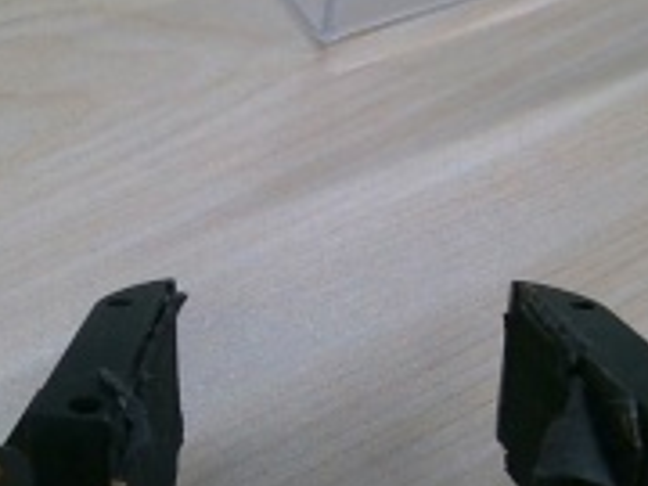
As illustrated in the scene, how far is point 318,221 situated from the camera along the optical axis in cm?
14.9

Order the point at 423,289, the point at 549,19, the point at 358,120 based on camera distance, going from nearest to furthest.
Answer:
the point at 423,289
the point at 358,120
the point at 549,19

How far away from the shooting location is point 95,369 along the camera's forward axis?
0.256 feet

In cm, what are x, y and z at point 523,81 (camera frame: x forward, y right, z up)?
(17.6, 4.3, 3.5)

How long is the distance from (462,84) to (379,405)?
77 mm

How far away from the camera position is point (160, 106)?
6.28 inches

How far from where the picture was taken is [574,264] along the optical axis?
151mm

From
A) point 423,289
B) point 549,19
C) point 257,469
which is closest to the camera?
point 257,469

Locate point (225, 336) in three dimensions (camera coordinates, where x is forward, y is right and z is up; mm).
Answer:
(133, -17, -16)

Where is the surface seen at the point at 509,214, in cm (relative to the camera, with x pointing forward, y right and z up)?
(15.6, 3.6, 0.5)

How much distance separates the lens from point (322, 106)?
165 millimetres

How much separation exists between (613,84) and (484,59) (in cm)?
2.9

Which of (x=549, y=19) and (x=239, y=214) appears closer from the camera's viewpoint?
(x=239, y=214)

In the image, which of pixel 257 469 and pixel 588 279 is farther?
pixel 588 279

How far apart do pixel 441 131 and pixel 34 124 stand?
0.269 feet

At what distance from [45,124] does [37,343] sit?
0.048 m

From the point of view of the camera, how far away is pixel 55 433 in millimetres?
70

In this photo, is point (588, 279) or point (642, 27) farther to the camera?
point (642, 27)

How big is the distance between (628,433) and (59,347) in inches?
3.62

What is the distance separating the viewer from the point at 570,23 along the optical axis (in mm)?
188

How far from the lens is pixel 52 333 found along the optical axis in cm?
12.9

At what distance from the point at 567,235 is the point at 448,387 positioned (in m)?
0.042

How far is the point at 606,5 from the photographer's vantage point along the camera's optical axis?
19.3 centimetres
